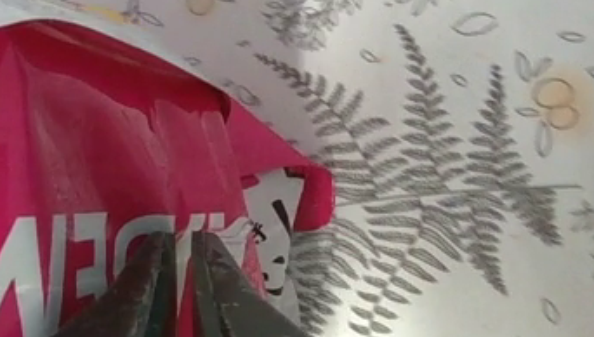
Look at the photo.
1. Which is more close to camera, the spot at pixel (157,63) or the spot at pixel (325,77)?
spot at pixel (157,63)
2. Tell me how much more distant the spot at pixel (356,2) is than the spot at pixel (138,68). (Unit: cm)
7.1
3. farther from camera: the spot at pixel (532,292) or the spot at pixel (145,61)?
spot at pixel (532,292)
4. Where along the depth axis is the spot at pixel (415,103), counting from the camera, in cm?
21.7
